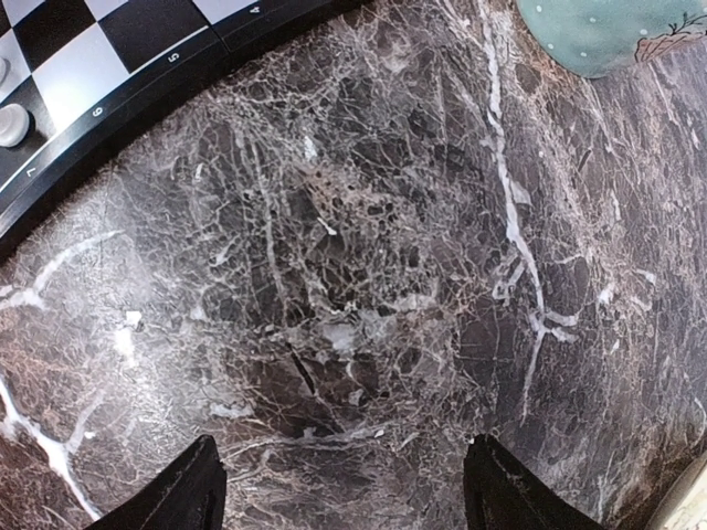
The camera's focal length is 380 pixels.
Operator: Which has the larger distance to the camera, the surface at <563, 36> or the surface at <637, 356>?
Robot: the surface at <637, 356>
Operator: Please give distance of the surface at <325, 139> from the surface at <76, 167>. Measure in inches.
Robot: About 3.6 inches.
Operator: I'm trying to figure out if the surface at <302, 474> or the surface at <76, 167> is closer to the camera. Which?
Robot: That's the surface at <76, 167>.
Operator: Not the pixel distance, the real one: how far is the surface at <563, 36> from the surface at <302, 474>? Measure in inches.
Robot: About 8.9 inches apart.
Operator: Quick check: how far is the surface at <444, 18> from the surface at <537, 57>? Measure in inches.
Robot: Estimated: 2.1 inches.
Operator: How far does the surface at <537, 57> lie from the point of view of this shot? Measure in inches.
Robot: Approximately 6.0 inches.
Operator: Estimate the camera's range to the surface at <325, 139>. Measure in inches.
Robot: It's roughly 5.2 inches from the lens.
